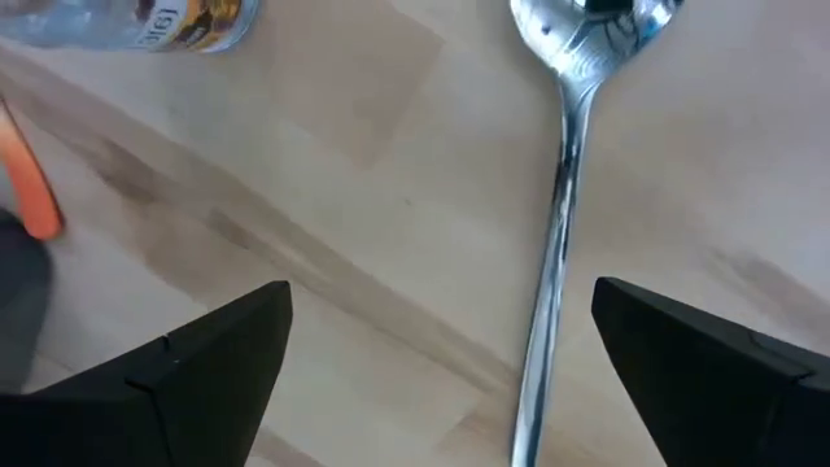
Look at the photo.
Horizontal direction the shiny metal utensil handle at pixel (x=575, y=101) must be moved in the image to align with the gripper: left.
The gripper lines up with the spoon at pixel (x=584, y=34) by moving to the right.
